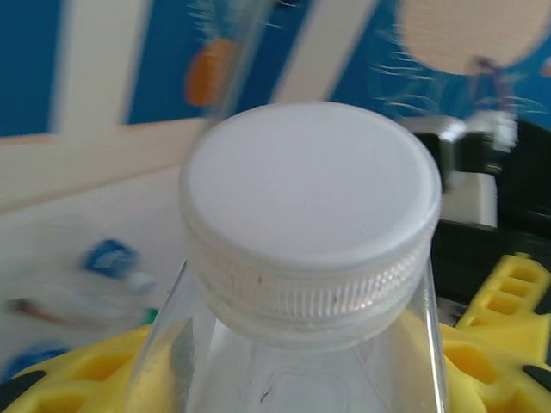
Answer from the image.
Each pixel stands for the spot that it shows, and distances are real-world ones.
Q1. How far are the spot at (115, 218) and the spot at (472, 47) from each other?
A1. around 68.7 centimetres

Q2. How far are the spot at (193, 106) and the spot at (458, 53) from each other?
A2. around 54.5 centimetres

Q3. How far are the spot at (382, 12) and the spot at (324, 332) from each other?
A3. around 73.0 centimetres

Q4. Along the viewing direction, how far away is the spot at (382, 12)?
A4. around 64.3 centimetres

Q5. How much distance separates the camera from the spot at (115, 218)?
A5. around 60.8 centimetres

